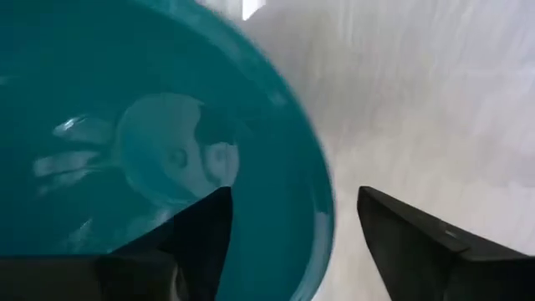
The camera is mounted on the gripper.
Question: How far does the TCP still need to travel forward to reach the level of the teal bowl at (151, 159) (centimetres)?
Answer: 4.5 cm

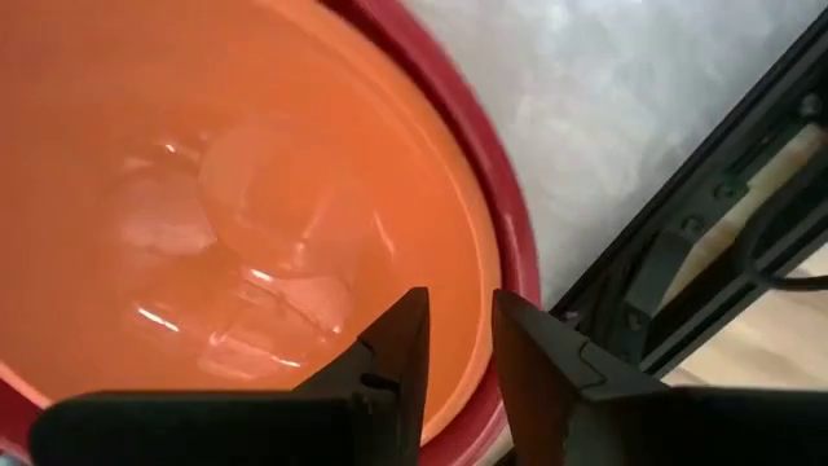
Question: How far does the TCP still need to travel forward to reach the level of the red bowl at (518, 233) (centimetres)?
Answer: 3.2 cm

